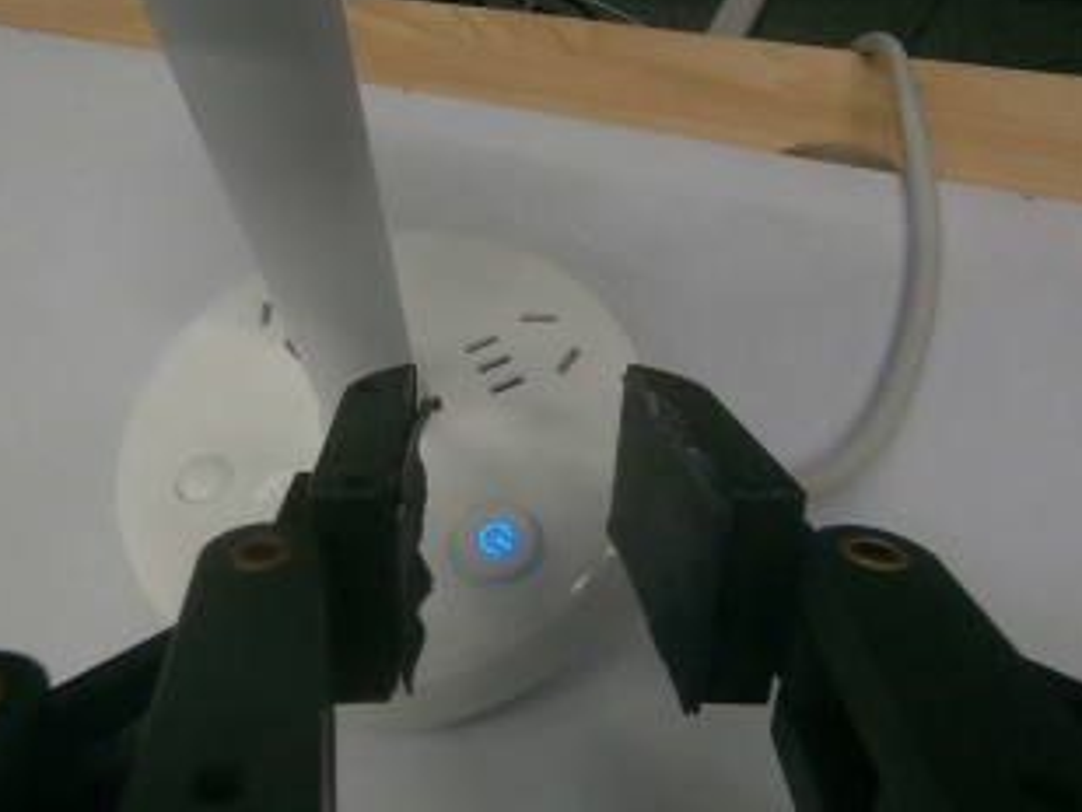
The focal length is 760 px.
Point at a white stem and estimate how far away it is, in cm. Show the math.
Location: (274, 166)
Opposite edges: (226, 192), (365, 133)
Size in the image = √((365 − 226)² + (192 − 133)²) = 151 px
Actual size ≈ 2.2 cm
Depth = focal length × actual size ÷ size in the image = 760 × 2.2 ÷ 151 = 11.1 cm
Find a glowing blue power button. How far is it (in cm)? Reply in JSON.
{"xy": [495, 540], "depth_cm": 14.1}
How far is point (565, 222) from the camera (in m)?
0.234
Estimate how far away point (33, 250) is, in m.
0.255
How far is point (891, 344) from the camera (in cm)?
19.5
